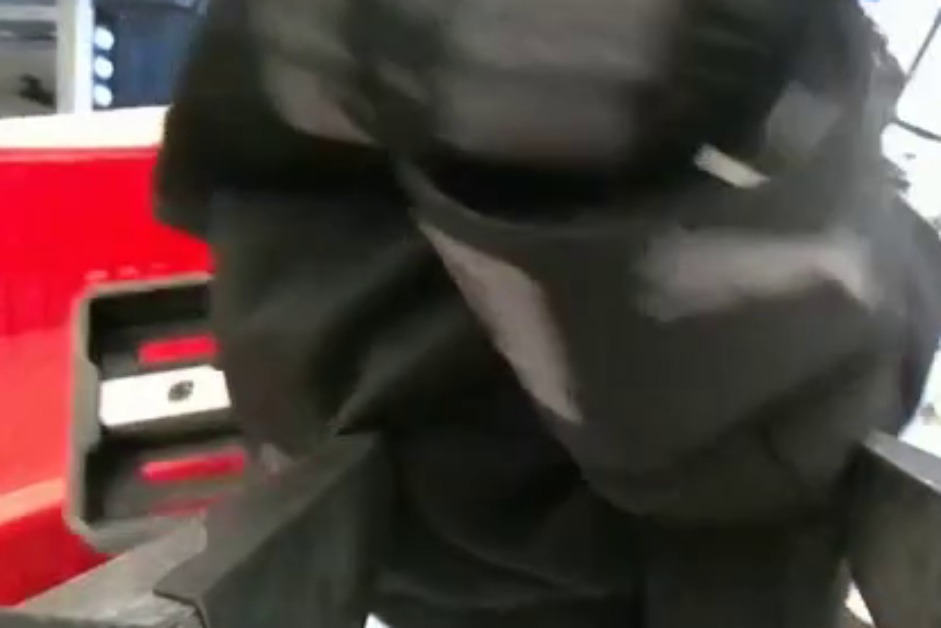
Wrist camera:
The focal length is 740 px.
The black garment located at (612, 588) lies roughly 1.8 centimetres from the fingertips.
